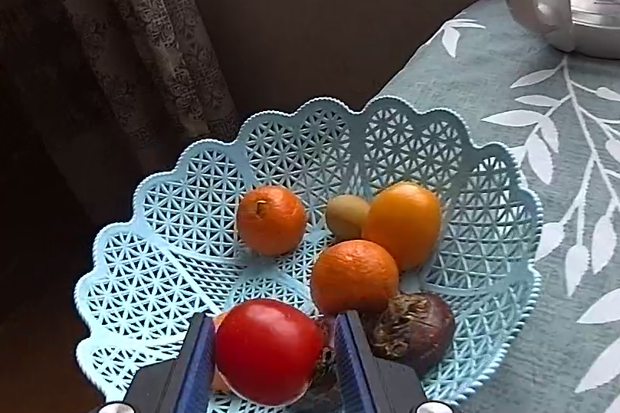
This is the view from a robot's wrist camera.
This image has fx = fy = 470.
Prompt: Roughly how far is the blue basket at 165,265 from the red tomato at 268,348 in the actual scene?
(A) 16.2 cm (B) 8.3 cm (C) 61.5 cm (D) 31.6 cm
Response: (A)

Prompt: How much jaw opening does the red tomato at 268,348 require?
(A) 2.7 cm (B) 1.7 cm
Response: (A)

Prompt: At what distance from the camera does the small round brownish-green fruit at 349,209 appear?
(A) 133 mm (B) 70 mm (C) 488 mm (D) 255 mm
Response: (D)

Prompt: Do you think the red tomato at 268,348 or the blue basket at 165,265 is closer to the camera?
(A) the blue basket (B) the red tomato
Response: (B)

